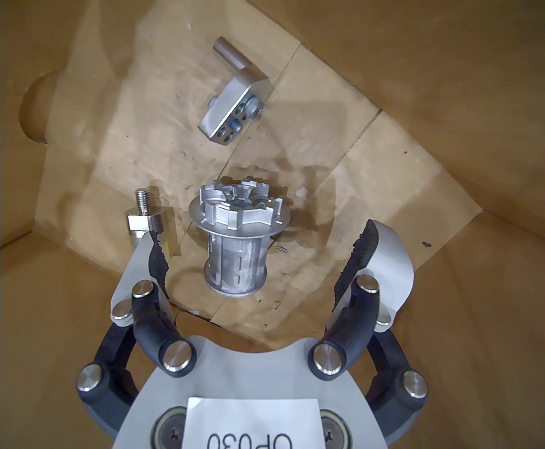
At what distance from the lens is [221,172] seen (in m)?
0.537

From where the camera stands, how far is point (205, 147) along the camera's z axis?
1.693 feet

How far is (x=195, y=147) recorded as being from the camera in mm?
517

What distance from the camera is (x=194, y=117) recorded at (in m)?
0.488

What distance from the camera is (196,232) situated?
2.041 ft

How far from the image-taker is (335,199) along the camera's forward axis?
547 millimetres
